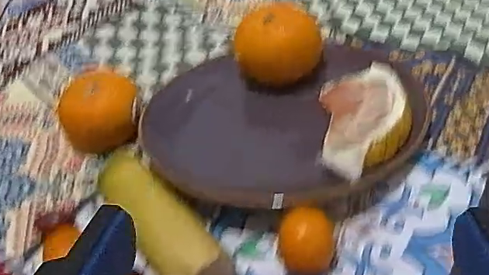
3D distance between the dark round plate at pixel x=225, y=140 and the orange at pixel x=276, y=45: 7.8 cm.
depth to the dark round plate at pixel x=225, y=140: 31.8 cm.
the orange at pixel x=276, y=45 depth (from camera): 34.3 cm.
estimated width of the orange at pixel x=276, y=45: 6.6 cm.
